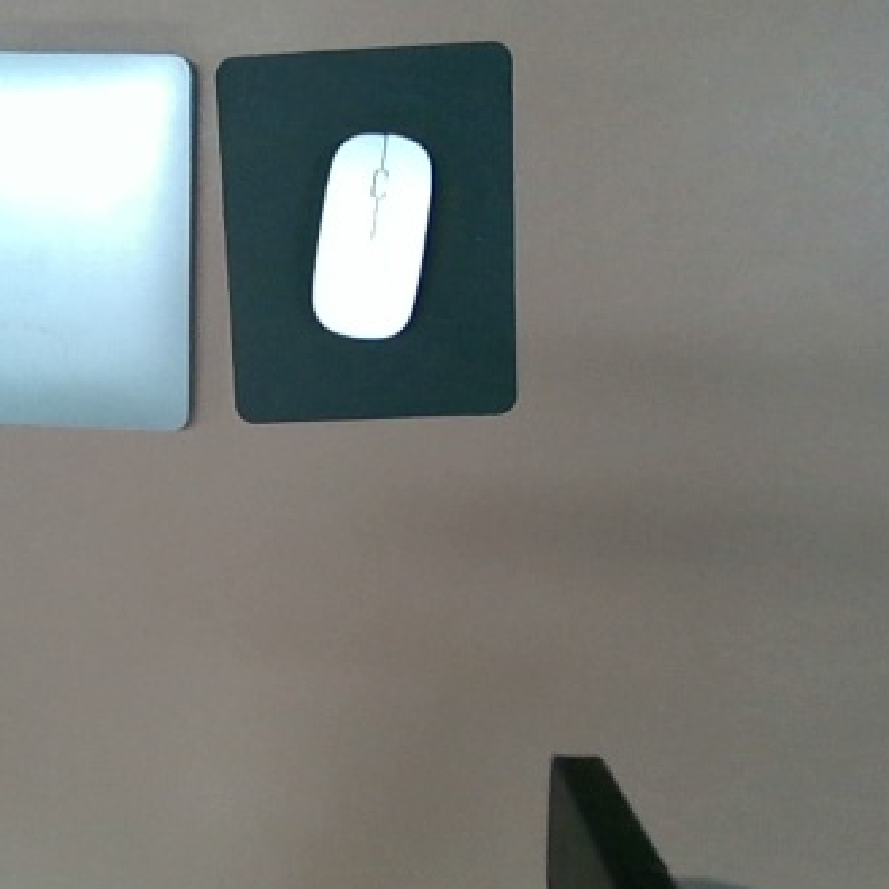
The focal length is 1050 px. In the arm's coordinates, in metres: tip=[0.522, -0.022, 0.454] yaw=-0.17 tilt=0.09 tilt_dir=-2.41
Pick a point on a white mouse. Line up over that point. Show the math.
White mouse: pixel (371, 239)
Spot straight below the gripper: (333, 393)
Offset right in the image: about 0.023 m
Offset up in the image: about 0.089 m
Image right, in the arm's axes = (cos(yaw), sin(yaw)) = (cos(-0.17), sin(-0.17)) = (0.986, -0.169)
Image up, in the arm's axes = (-sin(yaw), cos(yaw)) = (0.169, 0.986)
Move = offset right * image right + offset up * image up = 0.023 * (0.986, -0.169) + 0.089 * (0.169, 0.986) = (0.038, 0.084) m
Goal = tip + move = (0.522, -0.022) + (0.038, 0.084) = (0.560, 0.062) m
Length of the move = sqrt(0.038^2 + 0.084^2) = 0.092 m
Lined up before moving (within 0.02 m)? 0.092 >= 0.02, so no
